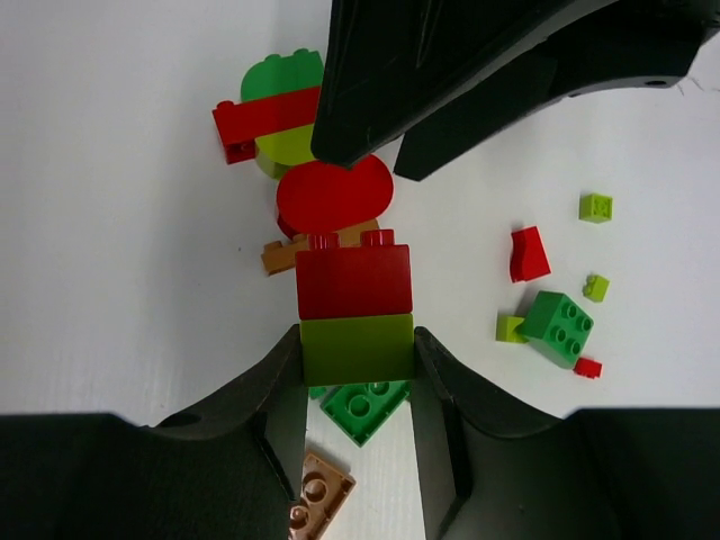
I want the one farther from the camera, the surface at (356, 275) or the surface at (73, 177).
the surface at (73, 177)

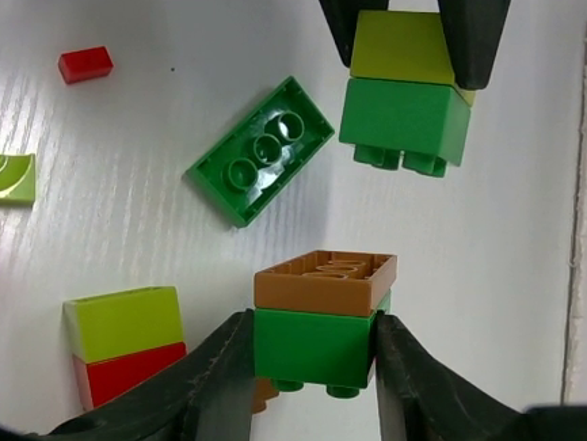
I want the one farther from the camera, the surface at (583, 65) or the surface at (317, 410).
the surface at (583, 65)

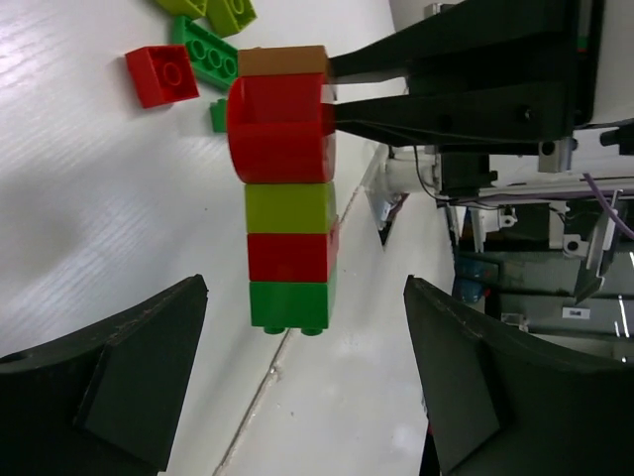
I want the one farther from the camera, the surface at (485, 458) or the surface at (222, 438).
the surface at (222, 438)

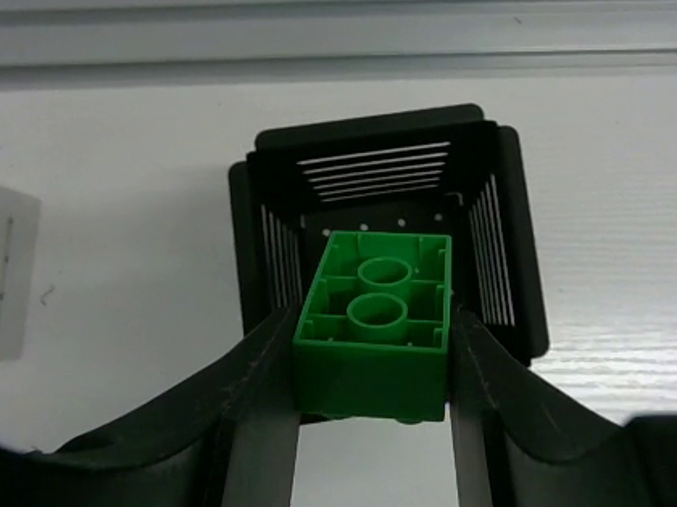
I want the one farther from the camera, the surface at (344, 258) or the surface at (400, 411).
the surface at (344, 258)

